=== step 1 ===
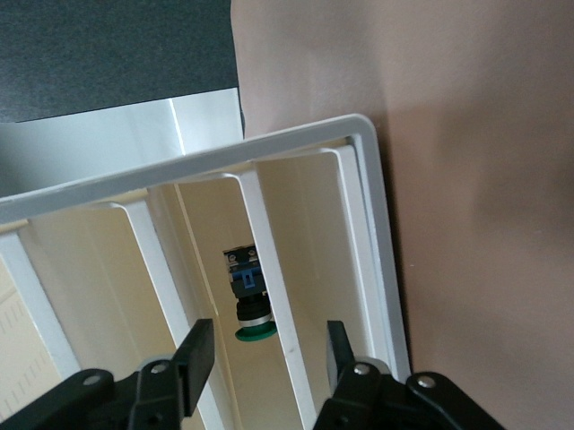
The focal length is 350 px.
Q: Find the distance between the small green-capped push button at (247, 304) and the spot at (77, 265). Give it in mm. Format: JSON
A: {"result_mm": 131}
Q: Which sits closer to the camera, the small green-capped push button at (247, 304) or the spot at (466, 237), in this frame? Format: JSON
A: {"result": "spot at (466, 237)"}
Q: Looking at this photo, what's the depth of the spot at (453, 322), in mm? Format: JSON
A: {"result_mm": 212}
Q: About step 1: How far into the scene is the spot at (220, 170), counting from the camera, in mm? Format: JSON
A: {"result_mm": 205}
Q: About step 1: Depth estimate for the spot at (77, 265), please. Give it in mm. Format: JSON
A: {"result_mm": 242}
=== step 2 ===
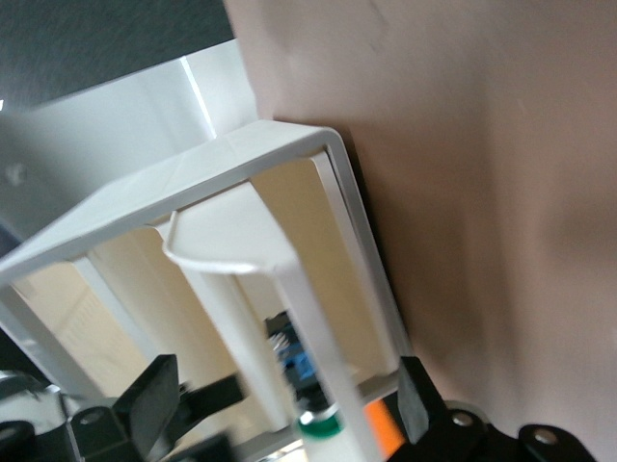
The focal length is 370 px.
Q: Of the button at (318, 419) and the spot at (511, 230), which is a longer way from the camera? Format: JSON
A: {"result": "button at (318, 419)"}
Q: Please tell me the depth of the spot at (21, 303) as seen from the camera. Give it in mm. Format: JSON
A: {"result_mm": 286}
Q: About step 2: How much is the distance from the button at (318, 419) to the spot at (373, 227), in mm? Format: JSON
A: {"result_mm": 173}
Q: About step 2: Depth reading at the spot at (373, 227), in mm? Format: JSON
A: {"result_mm": 345}
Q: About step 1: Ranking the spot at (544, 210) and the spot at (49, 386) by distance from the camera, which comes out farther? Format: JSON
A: {"result": "spot at (49, 386)"}
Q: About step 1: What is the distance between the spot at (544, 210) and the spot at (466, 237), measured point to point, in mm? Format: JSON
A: {"result_mm": 49}
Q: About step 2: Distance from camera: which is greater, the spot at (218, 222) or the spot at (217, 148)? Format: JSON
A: {"result": "spot at (217, 148)"}
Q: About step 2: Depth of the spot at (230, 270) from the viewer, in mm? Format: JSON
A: {"result_mm": 180}
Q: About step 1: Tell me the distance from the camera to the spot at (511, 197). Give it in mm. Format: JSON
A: {"result_mm": 150}
